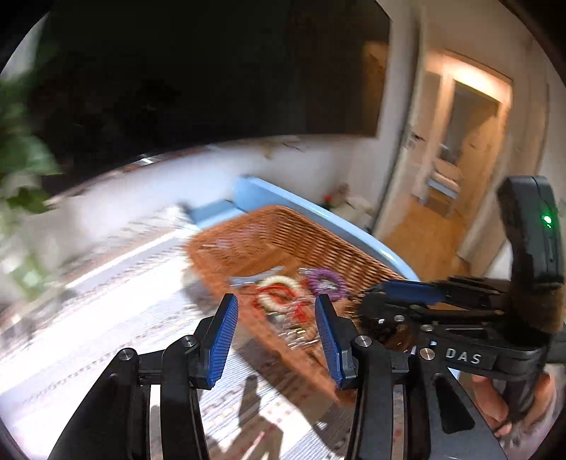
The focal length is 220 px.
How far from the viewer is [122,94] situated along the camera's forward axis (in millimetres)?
161

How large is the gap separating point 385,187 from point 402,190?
0.212 m

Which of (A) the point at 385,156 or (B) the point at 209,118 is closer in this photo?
(B) the point at 209,118

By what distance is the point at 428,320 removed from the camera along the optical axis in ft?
0.338

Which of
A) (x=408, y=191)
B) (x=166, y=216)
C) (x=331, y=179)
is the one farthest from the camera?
(x=408, y=191)

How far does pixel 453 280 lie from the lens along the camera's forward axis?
14.7 centimetres

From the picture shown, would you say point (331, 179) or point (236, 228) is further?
point (331, 179)

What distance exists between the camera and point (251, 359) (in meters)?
0.224

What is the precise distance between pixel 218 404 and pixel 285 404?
71 millimetres

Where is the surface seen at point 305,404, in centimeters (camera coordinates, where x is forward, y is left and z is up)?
(18.5, -2.9, -17.4)

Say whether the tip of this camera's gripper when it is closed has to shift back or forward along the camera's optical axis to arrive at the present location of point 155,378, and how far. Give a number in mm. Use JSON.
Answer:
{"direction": "back", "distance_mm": 70}

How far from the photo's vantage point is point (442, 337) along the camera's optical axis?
0.080m

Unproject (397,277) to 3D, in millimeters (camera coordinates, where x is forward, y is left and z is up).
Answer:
(266, -164, -49)

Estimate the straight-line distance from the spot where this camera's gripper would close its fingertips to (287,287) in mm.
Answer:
153

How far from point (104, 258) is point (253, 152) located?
1.317ft

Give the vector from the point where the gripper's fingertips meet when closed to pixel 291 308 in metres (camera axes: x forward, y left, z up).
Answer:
(0.124, -0.015, -0.046)

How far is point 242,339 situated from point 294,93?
0.425m

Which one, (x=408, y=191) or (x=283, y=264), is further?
(x=408, y=191)

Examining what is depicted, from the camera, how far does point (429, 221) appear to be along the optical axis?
88.05 inches

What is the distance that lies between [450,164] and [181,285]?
3.654 meters

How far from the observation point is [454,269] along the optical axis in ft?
5.129

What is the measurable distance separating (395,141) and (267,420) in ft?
5.101

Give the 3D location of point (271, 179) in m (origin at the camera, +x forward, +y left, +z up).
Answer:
(0.586, 0.021, 0.172)

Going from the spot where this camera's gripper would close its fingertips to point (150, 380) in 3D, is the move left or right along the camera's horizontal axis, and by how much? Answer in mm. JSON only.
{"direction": "left", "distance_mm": 49}

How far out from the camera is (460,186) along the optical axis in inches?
92.29

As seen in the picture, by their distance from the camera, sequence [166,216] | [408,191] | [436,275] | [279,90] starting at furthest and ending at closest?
[408,191], [436,275], [166,216], [279,90]

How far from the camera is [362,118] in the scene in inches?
22.70
